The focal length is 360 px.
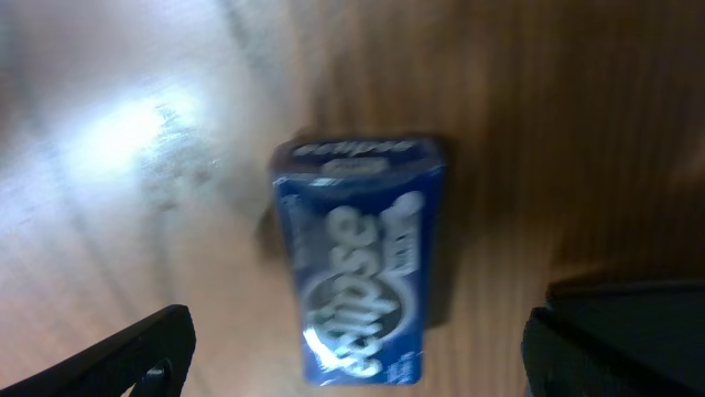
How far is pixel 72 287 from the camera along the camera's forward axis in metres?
0.13

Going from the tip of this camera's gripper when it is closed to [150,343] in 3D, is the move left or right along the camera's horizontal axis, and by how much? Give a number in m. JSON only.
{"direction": "left", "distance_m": 0.045}

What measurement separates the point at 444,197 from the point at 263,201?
5.3 centimetres

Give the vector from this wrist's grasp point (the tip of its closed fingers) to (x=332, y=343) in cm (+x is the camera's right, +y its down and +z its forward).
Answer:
(-0.6, 0.8, 0.9)

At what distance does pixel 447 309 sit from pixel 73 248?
0.13 meters

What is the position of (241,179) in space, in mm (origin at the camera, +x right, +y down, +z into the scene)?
(-33, -6, 103)

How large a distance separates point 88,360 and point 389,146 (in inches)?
3.04

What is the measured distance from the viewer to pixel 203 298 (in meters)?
0.13

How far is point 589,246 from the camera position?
0.11 metres

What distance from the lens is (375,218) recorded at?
0.08m

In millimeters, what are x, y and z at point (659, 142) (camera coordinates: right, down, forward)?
(82, -15, 95)

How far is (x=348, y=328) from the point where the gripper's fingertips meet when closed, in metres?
0.006

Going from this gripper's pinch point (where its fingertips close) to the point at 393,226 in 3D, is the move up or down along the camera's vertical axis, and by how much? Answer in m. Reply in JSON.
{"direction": "up", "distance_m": 0.027}

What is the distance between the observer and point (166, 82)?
9.0 centimetres

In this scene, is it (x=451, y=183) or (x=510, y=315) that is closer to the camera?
(x=451, y=183)

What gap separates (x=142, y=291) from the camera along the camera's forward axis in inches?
4.97

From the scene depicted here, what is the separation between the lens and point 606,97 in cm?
8.9

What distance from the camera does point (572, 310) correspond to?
118 millimetres

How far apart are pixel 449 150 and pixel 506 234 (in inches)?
1.37

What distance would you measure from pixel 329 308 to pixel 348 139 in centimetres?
4.6

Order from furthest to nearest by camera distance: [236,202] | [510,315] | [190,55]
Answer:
[510,315], [236,202], [190,55]

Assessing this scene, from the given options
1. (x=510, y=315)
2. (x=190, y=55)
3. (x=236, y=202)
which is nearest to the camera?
(x=190, y=55)

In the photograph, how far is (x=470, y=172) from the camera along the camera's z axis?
0.10 metres

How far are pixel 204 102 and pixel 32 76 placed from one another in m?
0.04

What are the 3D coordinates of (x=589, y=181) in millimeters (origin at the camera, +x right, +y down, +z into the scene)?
(67, -5, 101)

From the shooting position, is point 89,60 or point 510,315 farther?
point 510,315
